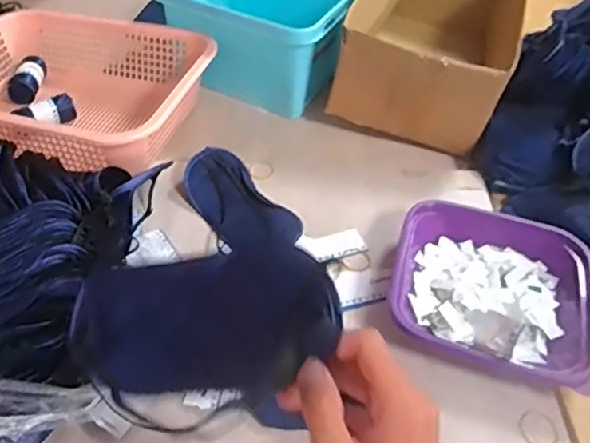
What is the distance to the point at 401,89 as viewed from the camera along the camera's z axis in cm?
80.3

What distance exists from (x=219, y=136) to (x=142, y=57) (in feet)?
0.642

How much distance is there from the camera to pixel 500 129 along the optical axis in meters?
0.828

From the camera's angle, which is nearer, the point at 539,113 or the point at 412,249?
the point at 412,249

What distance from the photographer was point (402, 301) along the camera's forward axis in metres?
0.665

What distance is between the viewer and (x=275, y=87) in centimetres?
87.6

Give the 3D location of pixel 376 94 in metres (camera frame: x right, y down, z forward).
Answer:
(0.104, -0.169, 0.822)

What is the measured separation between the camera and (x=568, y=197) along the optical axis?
0.767 meters

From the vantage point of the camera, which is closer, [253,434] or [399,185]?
[253,434]

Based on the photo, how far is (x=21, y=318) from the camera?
0.523m

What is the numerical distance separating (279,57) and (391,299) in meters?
0.373

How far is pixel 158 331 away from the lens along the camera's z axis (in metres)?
0.386

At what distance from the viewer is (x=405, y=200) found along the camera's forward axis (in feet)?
2.565

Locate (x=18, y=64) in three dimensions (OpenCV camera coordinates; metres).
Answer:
(-0.459, -0.261, 0.927)

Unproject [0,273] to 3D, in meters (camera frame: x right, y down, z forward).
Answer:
(-0.286, 0.052, 0.556)

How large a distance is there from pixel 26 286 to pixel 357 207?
40.5 cm

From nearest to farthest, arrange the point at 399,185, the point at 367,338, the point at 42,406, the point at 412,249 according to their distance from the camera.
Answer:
the point at 367,338, the point at 42,406, the point at 412,249, the point at 399,185

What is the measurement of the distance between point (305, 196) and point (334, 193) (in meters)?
0.037

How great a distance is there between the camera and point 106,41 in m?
0.958

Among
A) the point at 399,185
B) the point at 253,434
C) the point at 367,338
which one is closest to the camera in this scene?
the point at 367,338

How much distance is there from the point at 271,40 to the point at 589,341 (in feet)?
1.658

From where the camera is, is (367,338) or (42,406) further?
(42,406)

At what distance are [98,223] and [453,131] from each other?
1.569ft
